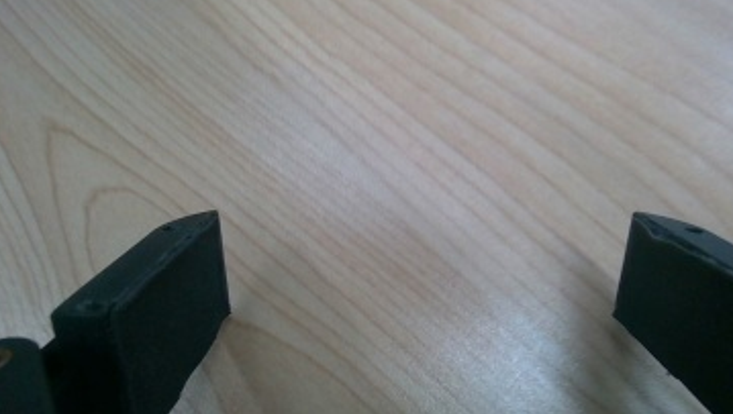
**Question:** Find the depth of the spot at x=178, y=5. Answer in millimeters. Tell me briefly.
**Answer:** The spot at x=178, y=5 sits about 151 millimeters away.

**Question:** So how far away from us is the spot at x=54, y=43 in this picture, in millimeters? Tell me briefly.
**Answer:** Estimated at 145 millimeters.

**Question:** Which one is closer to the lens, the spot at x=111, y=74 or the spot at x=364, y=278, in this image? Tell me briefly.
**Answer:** Looks like the spot at x=364, y=278.

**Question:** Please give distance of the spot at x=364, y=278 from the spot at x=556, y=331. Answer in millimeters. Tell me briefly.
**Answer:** About 45 millimeters, straight-line.

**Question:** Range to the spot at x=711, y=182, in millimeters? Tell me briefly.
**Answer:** Roughly 113 millimeters.

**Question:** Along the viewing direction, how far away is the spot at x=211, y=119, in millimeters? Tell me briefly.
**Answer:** The spot at x=211, y=119 sits about 129 millimeters away.

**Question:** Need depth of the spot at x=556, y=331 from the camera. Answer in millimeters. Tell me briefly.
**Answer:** Approximately 99 millimeters.

